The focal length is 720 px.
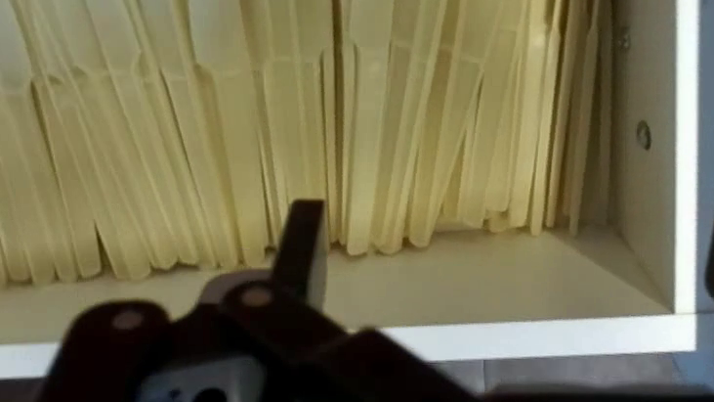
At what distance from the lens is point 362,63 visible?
0.259m

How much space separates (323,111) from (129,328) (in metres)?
0.172

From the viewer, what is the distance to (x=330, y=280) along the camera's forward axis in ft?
0.899

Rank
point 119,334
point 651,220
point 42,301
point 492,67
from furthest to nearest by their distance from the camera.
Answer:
point 42,301, point 492,67, point 651,220, point 119,334

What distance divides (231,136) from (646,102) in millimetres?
150

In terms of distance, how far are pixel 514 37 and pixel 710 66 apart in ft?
0.251

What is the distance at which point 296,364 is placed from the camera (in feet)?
0.318

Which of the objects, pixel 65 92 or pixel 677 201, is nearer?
pixel 677 201

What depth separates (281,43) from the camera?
0.257 metres

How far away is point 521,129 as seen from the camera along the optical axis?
27.2 centimetres

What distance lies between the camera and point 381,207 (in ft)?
0.926

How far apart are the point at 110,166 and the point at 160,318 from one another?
18.2 centimetres

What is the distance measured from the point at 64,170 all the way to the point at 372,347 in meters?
0.219

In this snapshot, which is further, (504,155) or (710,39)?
(504,155)

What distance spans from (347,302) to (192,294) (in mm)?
63

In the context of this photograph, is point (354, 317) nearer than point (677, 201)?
No

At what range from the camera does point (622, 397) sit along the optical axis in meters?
0.096

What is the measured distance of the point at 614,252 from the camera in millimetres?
268

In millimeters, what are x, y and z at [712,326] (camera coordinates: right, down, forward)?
(110, 39, 221)

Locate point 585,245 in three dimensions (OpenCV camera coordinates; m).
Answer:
(0.089, 0.017, 0.277)

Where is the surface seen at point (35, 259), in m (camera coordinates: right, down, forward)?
(-0.129, 0.023, 0.296)

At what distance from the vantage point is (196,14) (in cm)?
25.2

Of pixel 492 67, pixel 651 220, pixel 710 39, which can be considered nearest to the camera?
pixel 710 39
